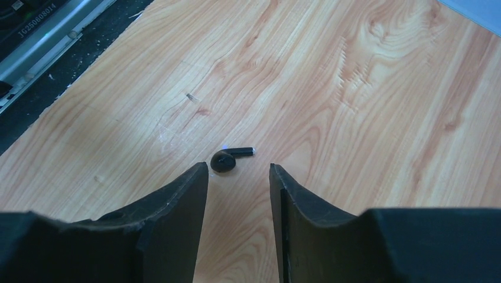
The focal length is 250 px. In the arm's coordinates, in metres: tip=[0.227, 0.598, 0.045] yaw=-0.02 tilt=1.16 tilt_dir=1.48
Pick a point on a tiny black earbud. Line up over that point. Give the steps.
Tiny black earbud: at (223, 162)
Spot straight below the gripper: (233, 176)
Gap right in the picture ≈ -0.007 m
Gap up in the picture ≈ 0.008 m
Picture right, in the arm's axes = (cos(yaw), sin(yaw)) = (cos(-0.02), sin(-0.02)) = (1.000, -0.020)
Picture up, in the arm's axes = (-sin(yaw), cos(yaw)) = (0.020, 1.000)
Move = gap right × picture right + gap up × picture up = -0.007 × (1.000, -0.020) + 0.008 × (0.020, 1.000) = (-0.007, 0.008) m
New position = tip + move = (0.227, 0.598) + (-0.007, 0.008) = (0.220, 0.606) m
Length of the move = √((-0.007)² + 0.008²) = 0.011 m
Already lined up (within 0.02 m)? 0.011 < 0.02, so yes
